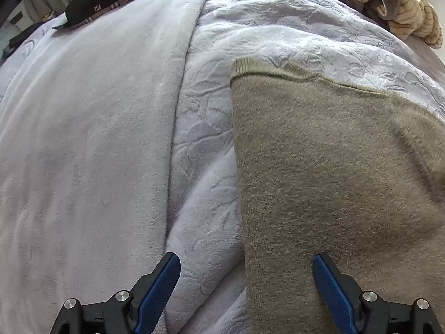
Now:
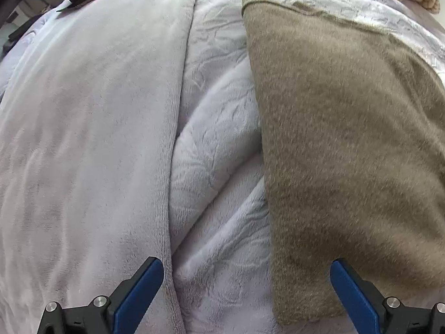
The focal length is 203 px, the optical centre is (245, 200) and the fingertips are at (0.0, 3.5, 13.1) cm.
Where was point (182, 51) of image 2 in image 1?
[169, 125]
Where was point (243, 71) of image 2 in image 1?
[233, 166]
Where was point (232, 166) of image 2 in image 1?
[221, 275]
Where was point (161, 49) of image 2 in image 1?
[147, 118]
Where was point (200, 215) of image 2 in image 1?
[192, 315]
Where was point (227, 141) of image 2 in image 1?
[217, 254]
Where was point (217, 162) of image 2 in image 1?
[208, 274]
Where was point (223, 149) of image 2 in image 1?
[214, 262]
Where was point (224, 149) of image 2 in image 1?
[214, 262]
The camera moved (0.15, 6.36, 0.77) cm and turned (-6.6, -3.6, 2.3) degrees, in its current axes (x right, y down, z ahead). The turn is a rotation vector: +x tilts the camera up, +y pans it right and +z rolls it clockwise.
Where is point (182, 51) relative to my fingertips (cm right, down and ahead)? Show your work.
Match in image 1: (169, 125)
Lens distortion: too large to triangulate
Depth ≈ 15.4 cm
Right of the camera ≈ -6.3 cm
Down from the camera ≈ -14.8 cm
From the fingertips = (right, down, depth) - fingertips = (-6.3, -14.8, 15.4) - (0.0, 3.5, 13.1) = (-6.3, -18.3, 2.3) cm
If I closed now, would that point be between the fingertips? no
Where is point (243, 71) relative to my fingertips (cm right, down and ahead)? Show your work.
Match in image 1: (233, 166)
Lens distortion: too large to triangulate
Depth ≈ 15.1 cm
Right of the camera ≈ -0.2 cm
Down from the camera ≈ -11.2 cm
From the fingertips = (right, down, depth) - fingertips = (-0.2, -11.2, 15.1) - (0.0, 3.5, 13.1) = (-0.2, -14.7, 2.0) cm
If I closed now, would that point be between the fingertips? no
